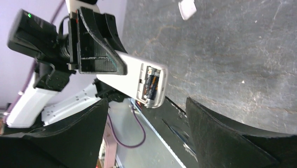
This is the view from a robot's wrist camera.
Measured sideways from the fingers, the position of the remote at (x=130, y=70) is 2.2 cm to the left.
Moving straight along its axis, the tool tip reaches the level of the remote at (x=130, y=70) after 5.9 cm.
